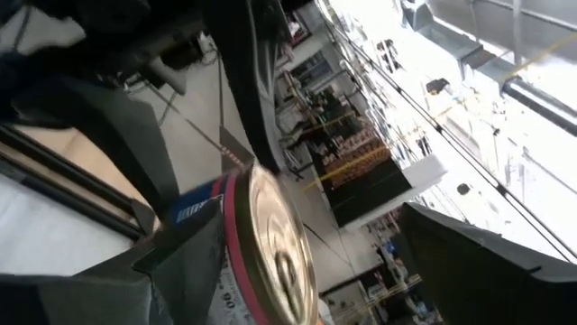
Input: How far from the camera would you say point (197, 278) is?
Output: 78 millimeters
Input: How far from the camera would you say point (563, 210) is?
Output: 2941 millimeters
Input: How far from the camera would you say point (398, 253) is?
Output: 2918 millimeters
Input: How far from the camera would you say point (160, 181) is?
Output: 139 millimeters
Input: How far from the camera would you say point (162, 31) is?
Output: 135 millimeters
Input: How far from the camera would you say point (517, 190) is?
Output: 3347 millimeters
